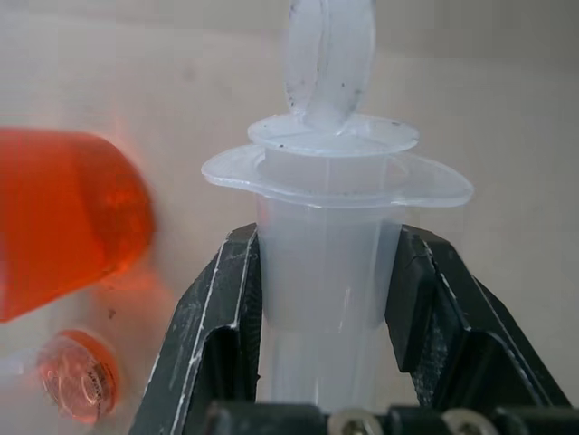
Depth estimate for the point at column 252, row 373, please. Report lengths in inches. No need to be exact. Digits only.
3
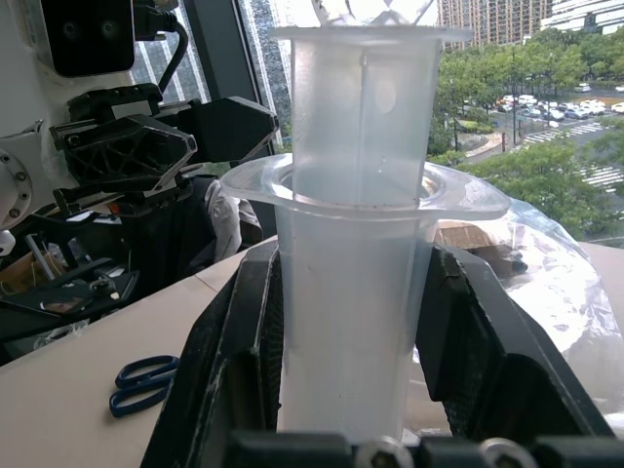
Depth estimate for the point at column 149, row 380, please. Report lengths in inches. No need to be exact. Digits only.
15
